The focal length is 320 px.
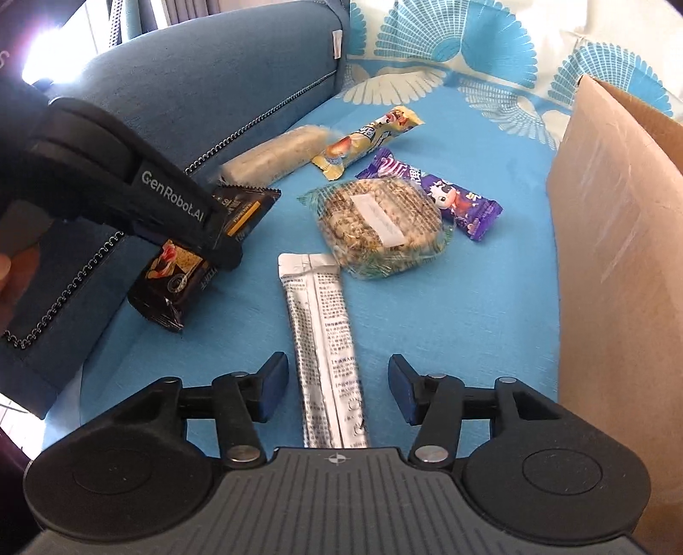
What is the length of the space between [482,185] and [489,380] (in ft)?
0.622

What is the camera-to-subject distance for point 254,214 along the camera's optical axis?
0.201m

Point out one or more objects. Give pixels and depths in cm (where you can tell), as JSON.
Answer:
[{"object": "long silver foil sachet", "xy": [324, 341], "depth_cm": 17.2}, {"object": "round puffed-grain cake", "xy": [380, 221], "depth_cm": 20.1}, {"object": "blue patterned cloth", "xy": [469, 319], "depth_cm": 18.6}, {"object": "brown cardboard box", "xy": [619, 255]}, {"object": "purple candy wrapper", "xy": [439, 194], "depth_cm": 23.4}]

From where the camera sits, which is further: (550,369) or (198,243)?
(550,369)

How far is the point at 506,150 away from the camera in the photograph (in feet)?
1.016

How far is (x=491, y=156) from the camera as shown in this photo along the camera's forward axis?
0.300 metres

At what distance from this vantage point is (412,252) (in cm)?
19.4

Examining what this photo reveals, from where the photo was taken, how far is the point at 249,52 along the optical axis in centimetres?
26.0

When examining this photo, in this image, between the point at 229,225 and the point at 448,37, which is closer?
the point at 229,225

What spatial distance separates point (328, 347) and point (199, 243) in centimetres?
8.8

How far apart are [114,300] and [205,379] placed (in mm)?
106

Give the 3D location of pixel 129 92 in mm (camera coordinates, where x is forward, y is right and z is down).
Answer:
(167, -157, -146)

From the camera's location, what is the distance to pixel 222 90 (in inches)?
9.70

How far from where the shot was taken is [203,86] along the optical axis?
0.740 ft

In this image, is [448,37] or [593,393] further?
[448,37]

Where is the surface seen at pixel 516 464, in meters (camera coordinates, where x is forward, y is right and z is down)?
(0.049, 0.035, 0.035)

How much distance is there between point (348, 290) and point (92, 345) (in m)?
0.191

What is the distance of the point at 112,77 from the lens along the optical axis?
157mm
